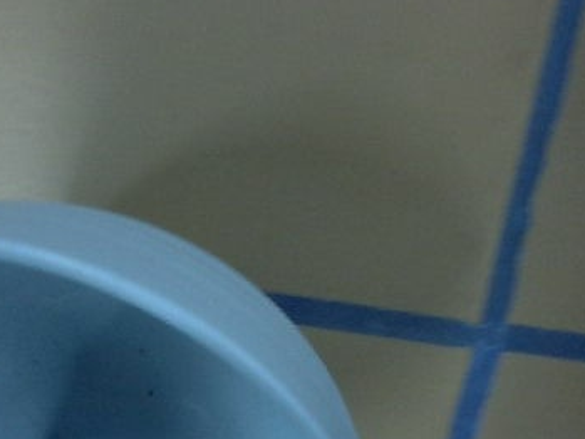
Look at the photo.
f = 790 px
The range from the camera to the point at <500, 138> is 261 millimeters.
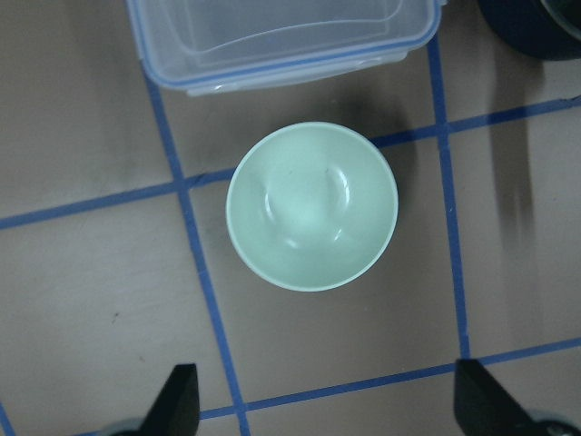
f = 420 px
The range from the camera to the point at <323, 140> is 342 millimeters.
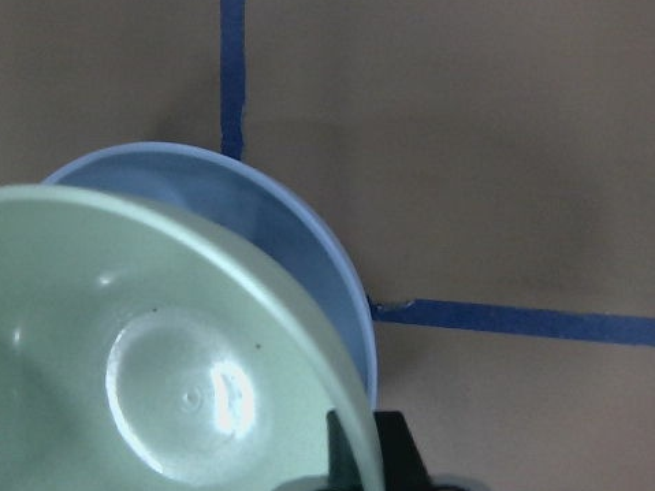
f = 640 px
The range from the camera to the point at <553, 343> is 221 millimeters.
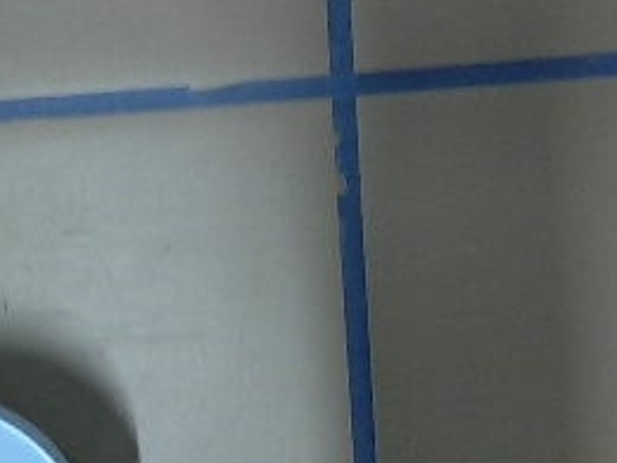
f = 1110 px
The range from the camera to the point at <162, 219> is 470 millimeters.
